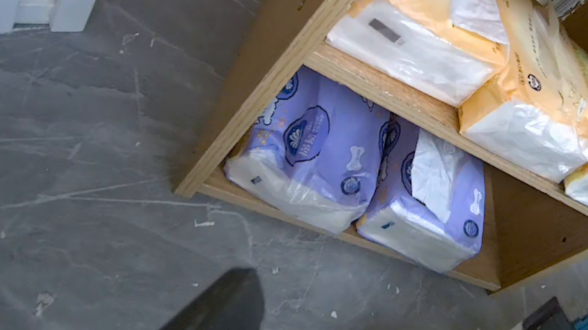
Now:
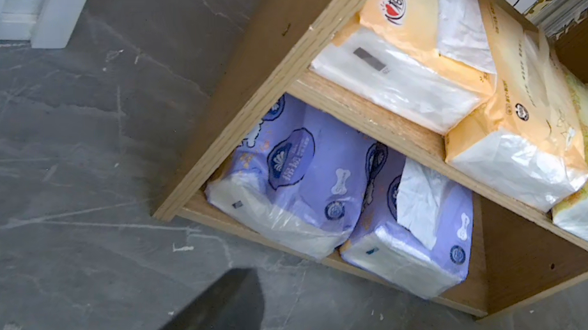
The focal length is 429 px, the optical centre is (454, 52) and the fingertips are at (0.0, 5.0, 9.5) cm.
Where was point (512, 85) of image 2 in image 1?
[524, 56]
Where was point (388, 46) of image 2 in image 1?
[402, 17]
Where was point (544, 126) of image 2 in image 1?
[557, 96]
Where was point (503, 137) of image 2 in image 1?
[516, 107]
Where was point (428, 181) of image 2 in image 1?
[441, 157]
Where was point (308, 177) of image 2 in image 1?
[324, 153]
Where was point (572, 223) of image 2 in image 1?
[585, 194]
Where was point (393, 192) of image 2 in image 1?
[407, 168]
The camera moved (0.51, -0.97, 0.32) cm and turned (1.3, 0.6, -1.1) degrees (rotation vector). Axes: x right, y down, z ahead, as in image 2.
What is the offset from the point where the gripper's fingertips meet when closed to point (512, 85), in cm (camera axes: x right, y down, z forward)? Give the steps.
In image 1: (524, 56)
Lens distortion: small, but non-square pixels can throw off triangulation
Estimated depth ≈ 27.5 cm
Right of the camera = (x - centre x) * depth / focal length = (512 - 454) * 27.5 / 429 = 3.7 cm
Down from the camera = (y - centre y) * depth / focal length = (85 - 52) * 27.5 / 429 = 2.1 cm
Offset = (right, down, depth) - fingertips = (3.7, 2.1, 27.5) - (0.0, 5.0, 9.5) = (3.7, -2.9, 18.0) cm
Between the fingers? no
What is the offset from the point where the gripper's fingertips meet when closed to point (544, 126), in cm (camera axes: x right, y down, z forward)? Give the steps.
In image 1: (557, 96)
Lens distortion: small, but non-square pixels can throw off triangulation
Estimated depth ≈ 27.1 cm
Right of the camera ≈ 5.7 cm
Down from the camera ≈ 4.4 cm
Offset = (right, down, depth) - fingertips = (5.7, 4.4, 27.1) - (0.0, 5.0, 9.5) = (5.7, -0.6, 17.6) cm
Between the fingers? no
